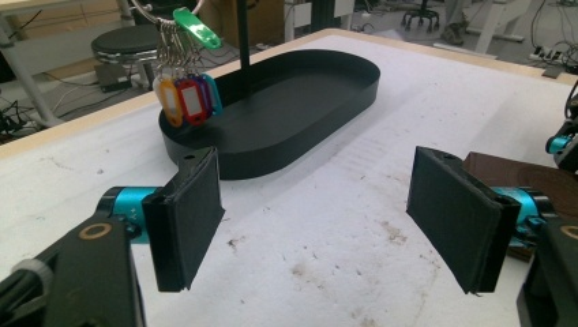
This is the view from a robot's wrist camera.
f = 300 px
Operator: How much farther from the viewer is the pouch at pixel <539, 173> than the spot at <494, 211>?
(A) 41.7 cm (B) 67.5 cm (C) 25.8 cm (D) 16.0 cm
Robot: D
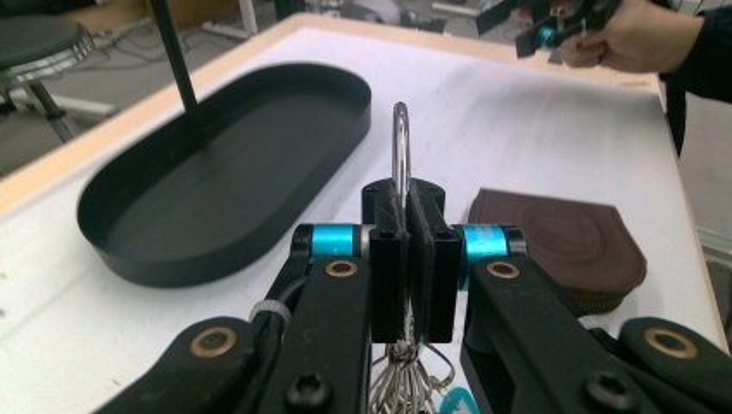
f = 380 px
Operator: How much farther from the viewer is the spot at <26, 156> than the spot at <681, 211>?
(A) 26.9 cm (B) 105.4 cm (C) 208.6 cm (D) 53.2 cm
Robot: B
